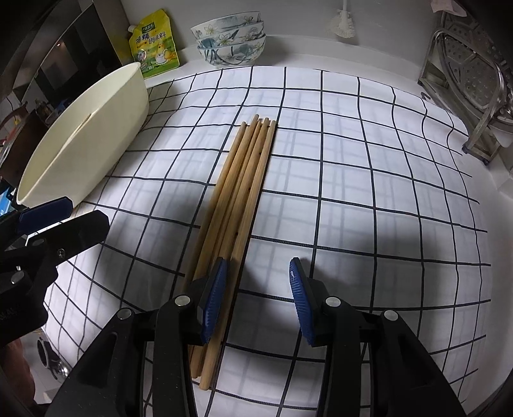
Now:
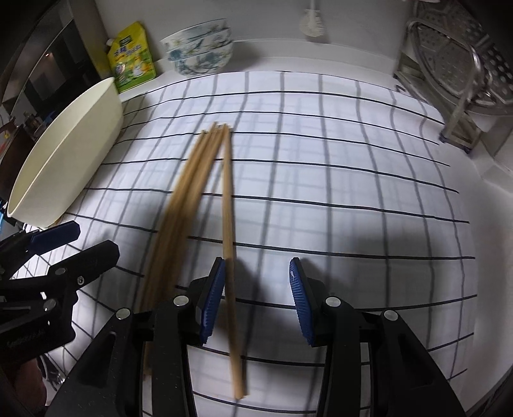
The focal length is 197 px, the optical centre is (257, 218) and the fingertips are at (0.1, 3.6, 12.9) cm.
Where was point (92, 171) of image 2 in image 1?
[115, 158]
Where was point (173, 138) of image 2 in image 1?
[209, 127]
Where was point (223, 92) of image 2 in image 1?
[259, 85]
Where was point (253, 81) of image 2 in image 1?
[291, 77]
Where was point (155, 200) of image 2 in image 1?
[193, 192]
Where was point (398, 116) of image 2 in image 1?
[428, 125]
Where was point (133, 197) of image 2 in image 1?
[166, 187]
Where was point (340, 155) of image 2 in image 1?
[379, 159]
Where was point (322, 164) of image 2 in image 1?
[363, 166]
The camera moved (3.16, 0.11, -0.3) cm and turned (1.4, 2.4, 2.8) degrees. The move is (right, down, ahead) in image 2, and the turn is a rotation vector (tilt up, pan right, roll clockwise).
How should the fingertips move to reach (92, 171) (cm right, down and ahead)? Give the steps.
Match in image 1: (115, 158)
Lens distortion: too large to triangulate
Depth by eye: about 18.3 cm
Right of the camera: about -21.4 cm
Down from the camera: about -6.2 cm
From the fingertips = (right, down, depth) - fingertips = (-21.4, -6.2, 18.3) - (0.1, 3.6, 12.9) = (-21.5, -9.8, 5.4) cm
If I closed now, would that point be between the fingertips? no
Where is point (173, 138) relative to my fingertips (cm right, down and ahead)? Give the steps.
Match in image 1: (209, 127)
Lens distortion: too large to triangulate
Depth by eye: about 20.1 cm
Right of the camera: about -9.8 cm
Down from the camera: about -9.4 cm
From the fingertips = (right, down, depth) - fingertips = (-9.8, -9.4, 20.1) - (0.1, 3.6, 12.9) = (-9.9, -13.0, 7.2) cm
If I closed now, would that point be between the fingertips? no
